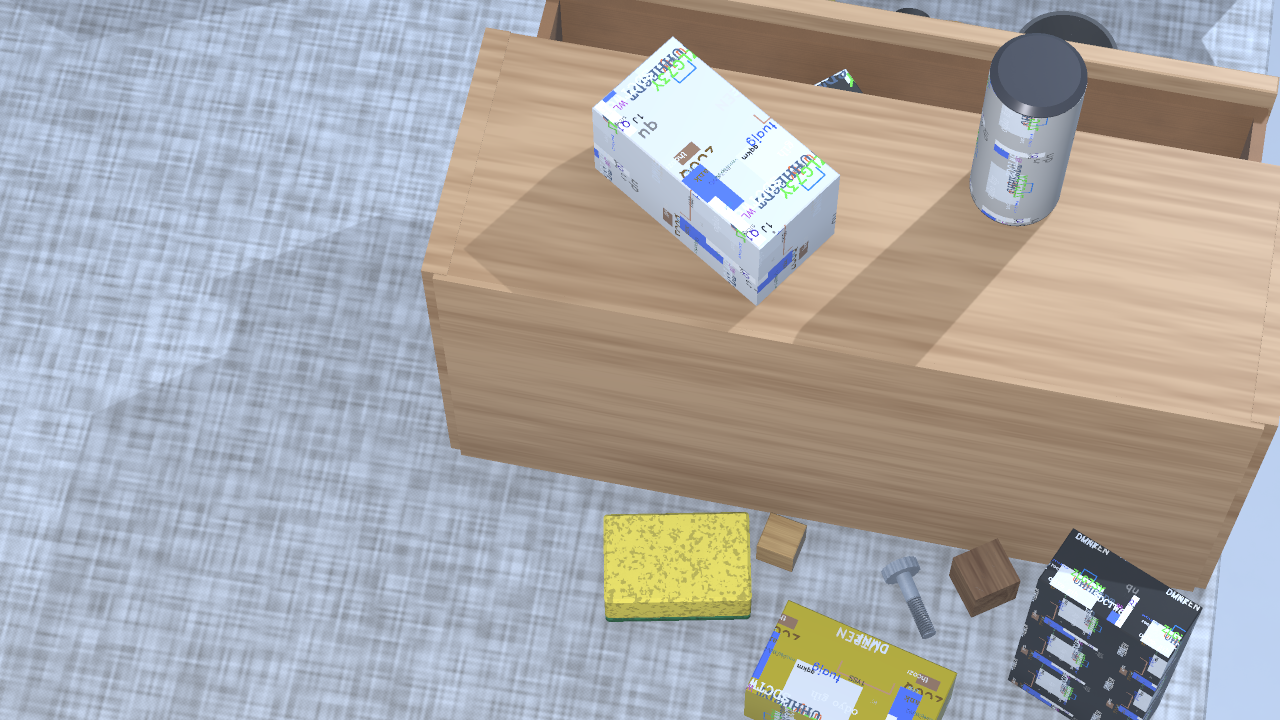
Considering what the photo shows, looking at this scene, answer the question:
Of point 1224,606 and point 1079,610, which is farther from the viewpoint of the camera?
point 1224,606

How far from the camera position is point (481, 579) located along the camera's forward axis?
6.298ft

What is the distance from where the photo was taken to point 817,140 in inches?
69.37

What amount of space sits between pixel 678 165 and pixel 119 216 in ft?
1.704

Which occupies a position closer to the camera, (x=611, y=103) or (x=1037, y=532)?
(x=611, y=103)

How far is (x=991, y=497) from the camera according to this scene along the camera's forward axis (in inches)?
72.54

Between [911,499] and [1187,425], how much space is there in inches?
9.04

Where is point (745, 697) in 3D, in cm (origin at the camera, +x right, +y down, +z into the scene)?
(6.5, 20.8, 184.7)

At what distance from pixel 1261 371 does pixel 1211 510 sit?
129mm

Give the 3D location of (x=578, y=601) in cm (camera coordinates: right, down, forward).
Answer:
(-3.9, 15.4, 191.3)

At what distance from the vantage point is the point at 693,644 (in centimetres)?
189.9

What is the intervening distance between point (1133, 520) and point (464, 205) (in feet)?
1.483

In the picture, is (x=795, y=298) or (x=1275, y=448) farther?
(x=1275, y=448)

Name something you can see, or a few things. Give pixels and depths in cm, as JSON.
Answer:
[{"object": "box", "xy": [1101, 635], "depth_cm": 173.6}, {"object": "sponge", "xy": [677, 566], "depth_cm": 188.3}]

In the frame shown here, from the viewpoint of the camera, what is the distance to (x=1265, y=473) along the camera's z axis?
2784 mm

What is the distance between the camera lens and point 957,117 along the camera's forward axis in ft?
5.799

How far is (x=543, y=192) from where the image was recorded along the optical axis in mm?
1749

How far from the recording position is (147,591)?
6.295 feet
